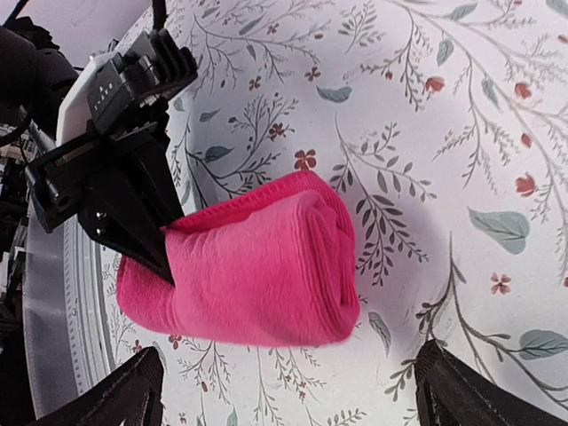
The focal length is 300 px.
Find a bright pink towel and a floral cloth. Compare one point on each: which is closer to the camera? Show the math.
Bright pink towel: at (263, 261), depth ≈ 11.4 cm
Floral cloth: at (427, 106), depth ≈ 15.2 cm
Depths: 11.4 < 15.2
Closer to the camera: bright pink towel
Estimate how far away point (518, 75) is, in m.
0.124
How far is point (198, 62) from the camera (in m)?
0.294
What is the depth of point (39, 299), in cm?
46.3
